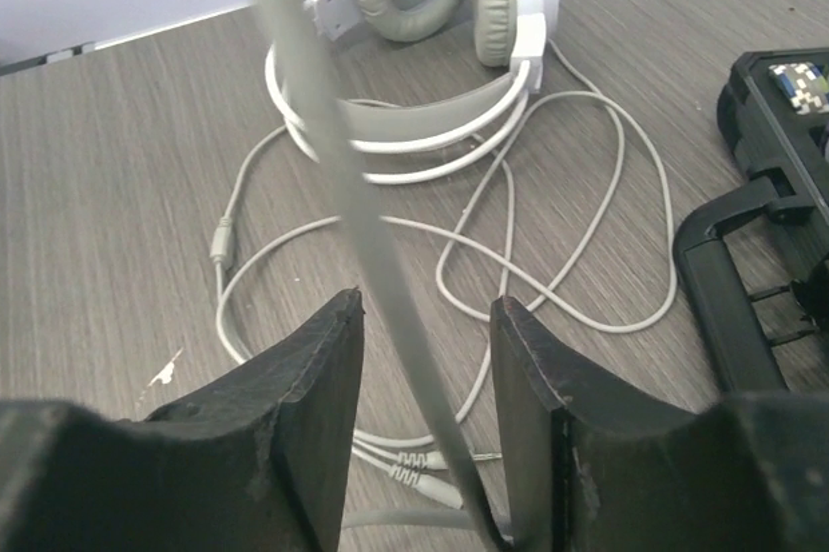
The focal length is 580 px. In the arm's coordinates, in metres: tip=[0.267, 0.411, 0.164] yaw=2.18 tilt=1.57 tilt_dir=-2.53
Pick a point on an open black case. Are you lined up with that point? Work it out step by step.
Open black case: at (816, 191)
Going straight down, the gripper lands at: (433, 481)
Error right in the picture ≈ 0.192 m
Error up in the picture ≈ 0.120 m
Picture right, in the arm's axes = (cos(yaw), sin(yaw)) = (cos(2.18), sin(2.18)) = (-0.572, 0.820)
Picture up, in the arm's axes = (-sin(yaw), cos(yaw)) = (-0.820, -0.572)
Move = error right × picture right + error up × picture up = 0.192 × (-0.572, 0.820) + 0.120 × (-0.820, -0.572) = (-0.208, 0.089) m
New position = tip + move = (0.267, 0.411) + (-0.208, 0.089) = (0.059, 0.500) m
Length of the move = √((-0.208)² + 0.089²) = 0.226 m
Lined up (within 0.02 m)? 0.226 ≥ 0.02, so no
